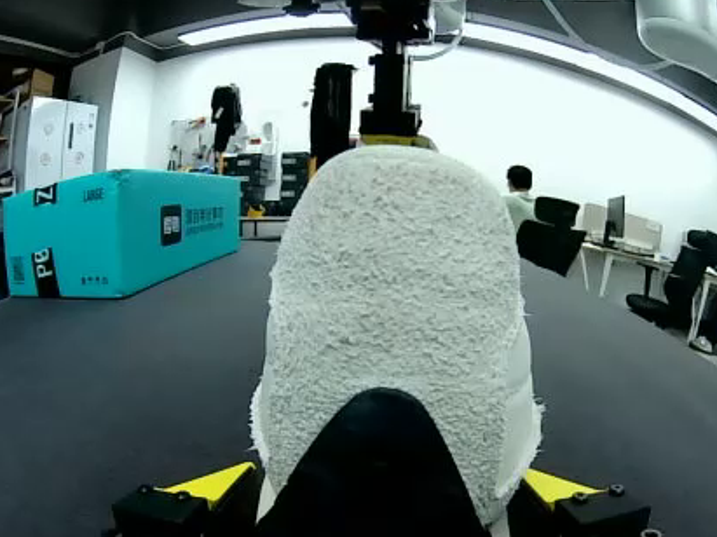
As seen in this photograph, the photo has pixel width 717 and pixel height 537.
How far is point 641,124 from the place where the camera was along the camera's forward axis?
9.147ft

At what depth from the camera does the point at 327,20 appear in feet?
8.593

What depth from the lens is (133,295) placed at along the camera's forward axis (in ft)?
1.323

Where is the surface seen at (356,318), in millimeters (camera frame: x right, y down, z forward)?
(0, 11, 80)

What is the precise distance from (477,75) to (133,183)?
3.306 meters

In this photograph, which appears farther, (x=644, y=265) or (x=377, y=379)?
(x=644, y=265)

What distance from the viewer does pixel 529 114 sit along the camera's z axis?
2.923 m

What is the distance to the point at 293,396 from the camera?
0.080 meters

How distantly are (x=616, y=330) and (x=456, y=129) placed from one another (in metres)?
3.001

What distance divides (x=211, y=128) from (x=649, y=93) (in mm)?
4306

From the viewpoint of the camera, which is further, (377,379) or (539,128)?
(539,128)

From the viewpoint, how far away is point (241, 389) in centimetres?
20.3

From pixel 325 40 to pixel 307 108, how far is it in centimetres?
74.5

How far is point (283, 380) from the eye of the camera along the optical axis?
0.081 meters

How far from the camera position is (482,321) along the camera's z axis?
0.078 m

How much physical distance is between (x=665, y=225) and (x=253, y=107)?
431.0 cm

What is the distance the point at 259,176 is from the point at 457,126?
1.724m

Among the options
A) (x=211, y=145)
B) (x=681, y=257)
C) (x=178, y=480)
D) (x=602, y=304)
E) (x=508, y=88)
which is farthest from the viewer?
(x=211, y=145)

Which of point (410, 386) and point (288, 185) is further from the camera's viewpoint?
point (288, 185)

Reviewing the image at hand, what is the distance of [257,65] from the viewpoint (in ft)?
10.138

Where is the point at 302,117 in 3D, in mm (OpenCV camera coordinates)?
(-510, -1376, 3118)

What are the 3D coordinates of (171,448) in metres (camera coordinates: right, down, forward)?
(-0.090, 0.080, 0.142)

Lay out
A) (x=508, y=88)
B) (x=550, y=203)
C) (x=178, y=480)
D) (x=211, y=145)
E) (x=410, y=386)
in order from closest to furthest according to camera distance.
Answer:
(x=410, y=386) → (x=178, y=480) → (x=550, y=203) → (x=508, y=88) → (x=211, y=145)
